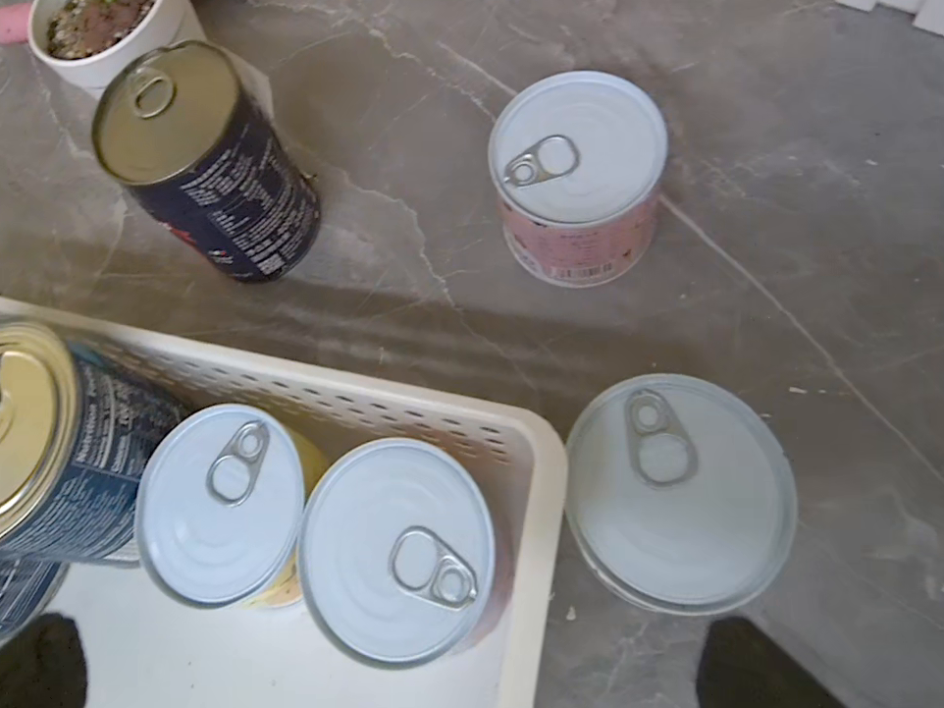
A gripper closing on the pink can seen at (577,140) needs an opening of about 72 mm.
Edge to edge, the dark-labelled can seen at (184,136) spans 70 mm.
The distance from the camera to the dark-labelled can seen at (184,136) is 295 mm.
